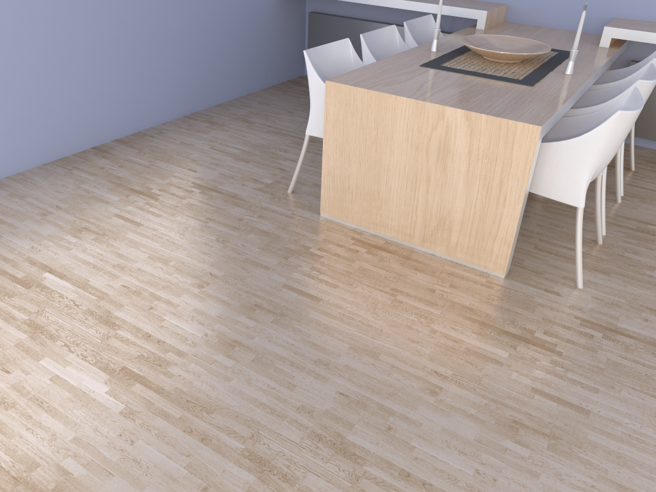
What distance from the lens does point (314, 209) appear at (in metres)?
3.09

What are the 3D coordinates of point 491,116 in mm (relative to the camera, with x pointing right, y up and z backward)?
(664, 524, -2305)

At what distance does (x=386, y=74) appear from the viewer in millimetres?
2799

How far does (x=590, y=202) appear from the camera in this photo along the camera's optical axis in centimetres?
331

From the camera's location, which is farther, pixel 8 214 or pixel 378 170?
pixel 8 214

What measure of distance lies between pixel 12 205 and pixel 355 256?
5.99 feet

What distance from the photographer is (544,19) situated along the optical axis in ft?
13.7

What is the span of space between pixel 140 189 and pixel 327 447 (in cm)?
203

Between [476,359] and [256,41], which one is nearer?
[476,359]

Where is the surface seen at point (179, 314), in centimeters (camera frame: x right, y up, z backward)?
(-59, -27, -226)

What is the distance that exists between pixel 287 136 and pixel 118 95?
1152mm

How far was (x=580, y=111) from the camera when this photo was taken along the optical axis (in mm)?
2823

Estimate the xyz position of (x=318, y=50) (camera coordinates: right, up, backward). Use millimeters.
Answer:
(-53, 1048, -3041)

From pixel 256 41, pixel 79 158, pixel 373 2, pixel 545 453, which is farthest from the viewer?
pixel 256 41

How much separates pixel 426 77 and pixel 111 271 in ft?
5.72

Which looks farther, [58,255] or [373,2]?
[373,2]

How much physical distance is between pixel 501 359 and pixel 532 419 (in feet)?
0.96

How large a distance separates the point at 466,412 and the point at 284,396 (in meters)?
0.61

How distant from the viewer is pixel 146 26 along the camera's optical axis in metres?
3.77

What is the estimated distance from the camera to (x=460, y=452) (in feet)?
5.73

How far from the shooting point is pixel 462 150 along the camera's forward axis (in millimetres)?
2435

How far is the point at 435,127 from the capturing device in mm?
2457

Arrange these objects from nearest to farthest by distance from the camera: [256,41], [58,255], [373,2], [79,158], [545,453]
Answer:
1. [545,453]
2. [58,255]
3. [79,158]
4. [373,2]
5. [256,41]
